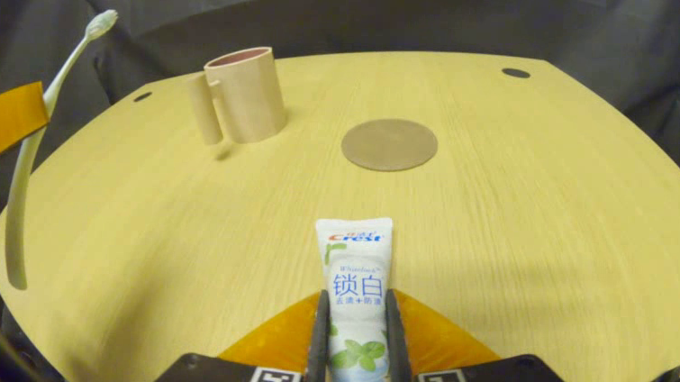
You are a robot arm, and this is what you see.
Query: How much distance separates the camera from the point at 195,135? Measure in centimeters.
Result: ~36.1 centimeters
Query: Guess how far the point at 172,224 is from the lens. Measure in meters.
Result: ~0.232 meters
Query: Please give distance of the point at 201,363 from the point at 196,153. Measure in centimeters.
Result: ~30.7 centimeters
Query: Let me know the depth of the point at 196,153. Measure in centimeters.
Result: ~32.2 centimeters
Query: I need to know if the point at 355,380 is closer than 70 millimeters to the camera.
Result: No
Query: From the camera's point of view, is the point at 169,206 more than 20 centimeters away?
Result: Yes
